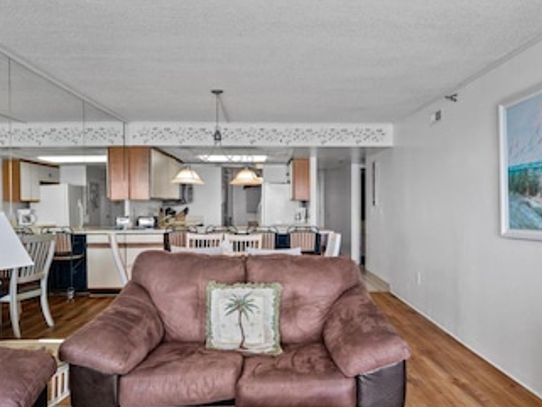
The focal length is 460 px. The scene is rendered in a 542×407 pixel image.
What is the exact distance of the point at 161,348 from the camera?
258cm

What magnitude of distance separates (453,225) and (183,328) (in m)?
2.77

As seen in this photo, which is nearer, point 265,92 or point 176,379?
point 176,379

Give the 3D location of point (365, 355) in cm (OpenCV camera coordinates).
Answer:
(44, 71, 218)

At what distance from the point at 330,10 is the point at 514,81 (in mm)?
1583

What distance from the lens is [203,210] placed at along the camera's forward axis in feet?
32.7

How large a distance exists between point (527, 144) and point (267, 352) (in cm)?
218

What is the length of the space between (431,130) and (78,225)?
14.7 feet

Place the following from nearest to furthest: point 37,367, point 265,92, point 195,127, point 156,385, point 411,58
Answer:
1. point 37,367
2. point 156,385
3. point 411,58
4. point 265,92
5. point 195,127

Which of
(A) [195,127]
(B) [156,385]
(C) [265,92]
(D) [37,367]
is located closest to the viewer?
(D) [37,367]

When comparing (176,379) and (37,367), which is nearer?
(37,367)

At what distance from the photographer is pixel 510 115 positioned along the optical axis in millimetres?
3289

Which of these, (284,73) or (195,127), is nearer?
(284,73)

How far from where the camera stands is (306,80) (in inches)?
160

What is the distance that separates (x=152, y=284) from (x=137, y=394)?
0.79 m

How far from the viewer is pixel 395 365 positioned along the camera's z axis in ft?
7.27

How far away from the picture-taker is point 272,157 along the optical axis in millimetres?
8541

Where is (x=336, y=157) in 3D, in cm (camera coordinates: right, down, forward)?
(115, -81, 808)

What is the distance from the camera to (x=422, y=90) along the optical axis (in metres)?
4.41

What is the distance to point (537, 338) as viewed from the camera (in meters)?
3.00

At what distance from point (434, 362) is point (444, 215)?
1480mm

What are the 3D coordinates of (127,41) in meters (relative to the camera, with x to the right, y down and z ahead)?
(-0.96, -1.08, 3.03)

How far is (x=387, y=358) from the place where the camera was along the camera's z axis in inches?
85.3
